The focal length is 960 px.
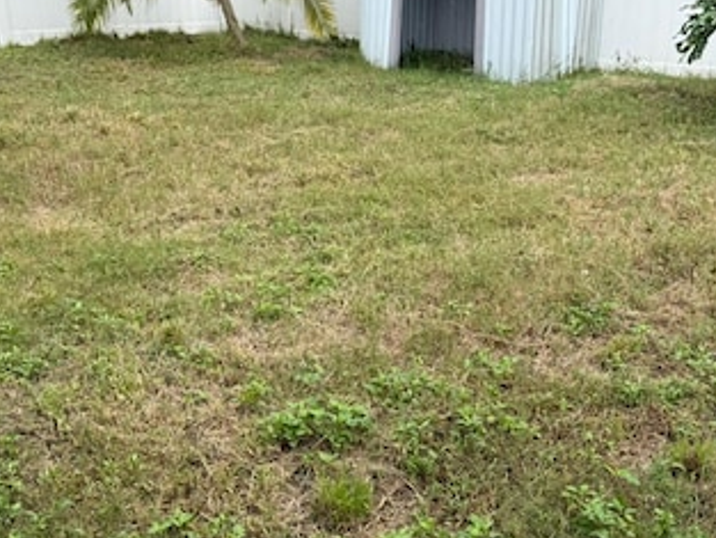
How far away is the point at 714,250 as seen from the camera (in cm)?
420

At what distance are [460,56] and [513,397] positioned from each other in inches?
297

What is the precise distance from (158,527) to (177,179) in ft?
10.3

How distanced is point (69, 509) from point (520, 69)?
6.84m

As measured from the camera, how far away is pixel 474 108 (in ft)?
23.3

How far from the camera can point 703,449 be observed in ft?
9.04

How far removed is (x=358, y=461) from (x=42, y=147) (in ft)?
12.2

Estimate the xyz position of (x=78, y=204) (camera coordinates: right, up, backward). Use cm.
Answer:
(-143, 33, -491)

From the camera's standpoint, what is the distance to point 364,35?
31.0ft

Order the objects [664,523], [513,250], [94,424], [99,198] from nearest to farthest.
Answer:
[664,523]
[94,424]
[513,250]
[99,198]

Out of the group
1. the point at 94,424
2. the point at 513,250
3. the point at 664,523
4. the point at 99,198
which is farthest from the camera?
the point at 99,198

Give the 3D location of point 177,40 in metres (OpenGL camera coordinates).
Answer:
(-1.92, 2.40, -10.27)

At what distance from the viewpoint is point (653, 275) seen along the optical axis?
157 inches

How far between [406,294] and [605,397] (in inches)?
39.5

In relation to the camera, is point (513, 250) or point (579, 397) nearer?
point (579, 397)

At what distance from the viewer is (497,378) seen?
3176 mm

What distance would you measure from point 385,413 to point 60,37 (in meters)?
7.94

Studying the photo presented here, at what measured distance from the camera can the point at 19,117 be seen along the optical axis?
21.0 feet

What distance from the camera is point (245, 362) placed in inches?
130

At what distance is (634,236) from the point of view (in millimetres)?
4380

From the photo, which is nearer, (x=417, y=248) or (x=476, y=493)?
(x=476, y=493)

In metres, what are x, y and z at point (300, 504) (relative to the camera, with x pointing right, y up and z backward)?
(-0.16, -0.64, -2.58)

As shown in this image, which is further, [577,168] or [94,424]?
[577,168]
